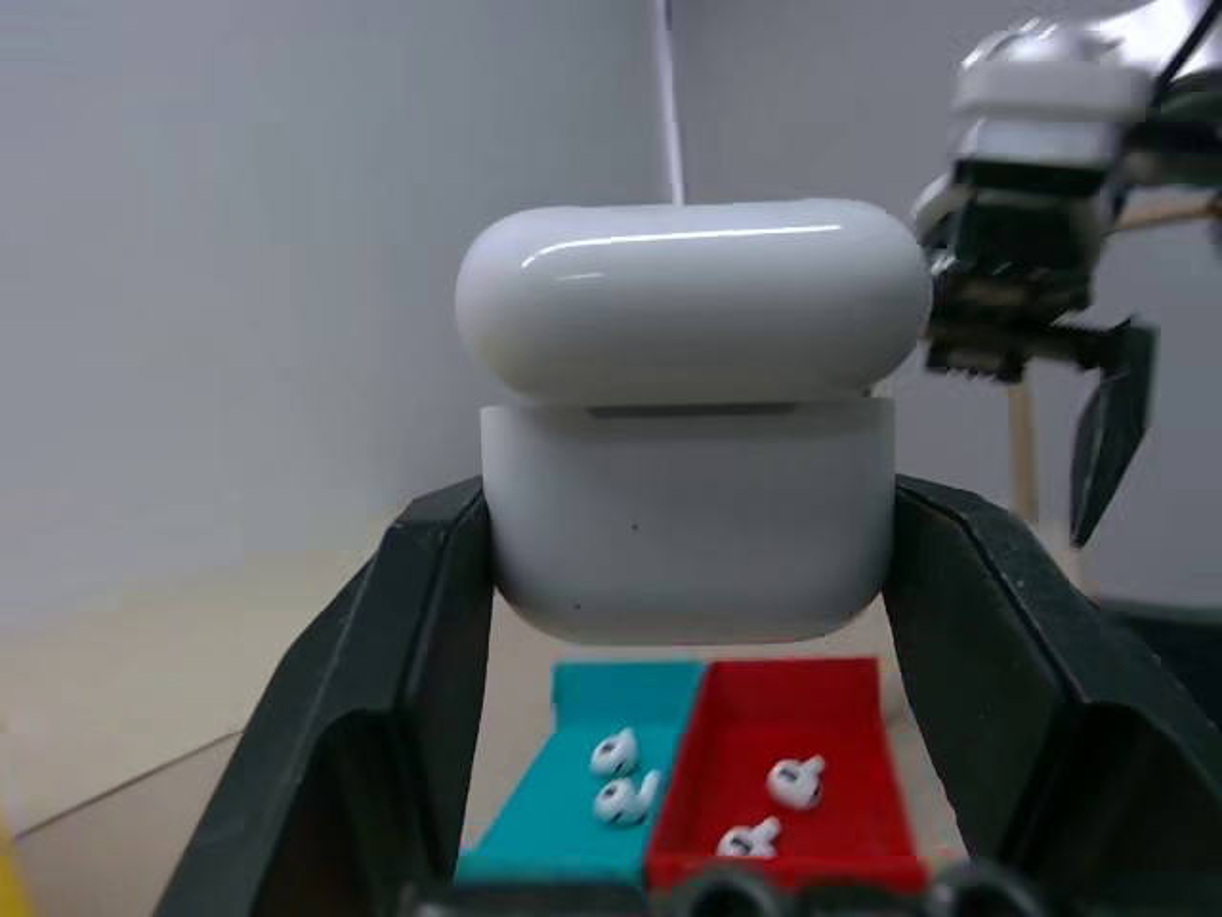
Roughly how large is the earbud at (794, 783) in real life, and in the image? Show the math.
True size ≈ 1.8 cm
Edge pixels: (766, 783), (820, 783)
Size in pixels = 820 − 766 = 54 px
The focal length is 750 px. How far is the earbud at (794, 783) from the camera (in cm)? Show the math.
Distance from the camera = focal length × true size ÷ size in pixels = 750 × 1.8 ÷ 54 = 25.0 cm
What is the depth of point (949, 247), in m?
0.233
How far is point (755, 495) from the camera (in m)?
0.085
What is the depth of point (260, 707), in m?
0.062
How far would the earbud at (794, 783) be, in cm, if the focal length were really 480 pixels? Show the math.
Distance from the camera = focal length × true size ÷ size in pixels = 480 × 1.8 ÷ 54 = 16.0 cm
